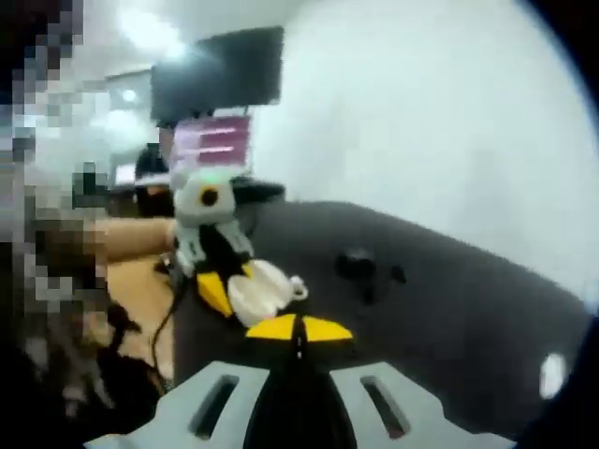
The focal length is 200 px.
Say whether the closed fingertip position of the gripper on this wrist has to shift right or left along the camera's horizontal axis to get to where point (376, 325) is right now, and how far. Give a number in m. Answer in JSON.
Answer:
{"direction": "right", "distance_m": 0.066}

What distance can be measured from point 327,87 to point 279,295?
1.098 m

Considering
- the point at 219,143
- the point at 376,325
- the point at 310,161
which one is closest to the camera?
the point at 376,325

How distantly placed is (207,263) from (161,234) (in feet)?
0.493

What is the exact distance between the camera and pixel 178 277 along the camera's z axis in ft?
0.734

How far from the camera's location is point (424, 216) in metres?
0.587

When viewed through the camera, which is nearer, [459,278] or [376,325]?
[376,325]

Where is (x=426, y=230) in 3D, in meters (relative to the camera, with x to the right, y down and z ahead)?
(0.388, 0.016, 0.525)

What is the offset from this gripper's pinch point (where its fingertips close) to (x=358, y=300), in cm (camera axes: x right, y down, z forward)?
(5.7, 3.3, 8.6)

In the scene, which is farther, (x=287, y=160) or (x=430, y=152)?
(x=287, y=160)

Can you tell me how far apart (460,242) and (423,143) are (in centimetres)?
34.6

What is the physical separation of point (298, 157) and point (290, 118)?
31.5 cm

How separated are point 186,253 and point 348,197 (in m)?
0.824

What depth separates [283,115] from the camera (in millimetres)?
1331

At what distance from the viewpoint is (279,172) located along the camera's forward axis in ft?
4.959

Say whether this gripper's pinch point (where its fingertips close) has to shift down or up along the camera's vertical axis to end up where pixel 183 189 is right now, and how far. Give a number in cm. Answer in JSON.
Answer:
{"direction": "up", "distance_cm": 9.8}

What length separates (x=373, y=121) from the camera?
69.9 cm

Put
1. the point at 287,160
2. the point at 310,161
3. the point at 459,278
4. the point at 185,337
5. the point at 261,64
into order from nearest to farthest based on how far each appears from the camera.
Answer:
the point at 185,337 → the point at 459,278 → the point at 261,64 → the point at 310,161 → the point at 287,160

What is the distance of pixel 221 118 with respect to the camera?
2.204ft

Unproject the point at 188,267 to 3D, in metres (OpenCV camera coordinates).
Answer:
(-0.116, 0.044, 0.178)

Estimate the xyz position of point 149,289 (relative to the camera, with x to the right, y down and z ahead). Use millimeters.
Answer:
(-1150, 487, 1120)

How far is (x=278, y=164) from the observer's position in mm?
1502

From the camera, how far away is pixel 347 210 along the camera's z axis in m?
0.705

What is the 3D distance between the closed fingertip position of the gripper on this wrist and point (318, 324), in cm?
3.1

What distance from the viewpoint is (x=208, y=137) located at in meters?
0.683

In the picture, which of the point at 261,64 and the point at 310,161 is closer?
the point at 261,64

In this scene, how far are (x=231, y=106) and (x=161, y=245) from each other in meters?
0.579
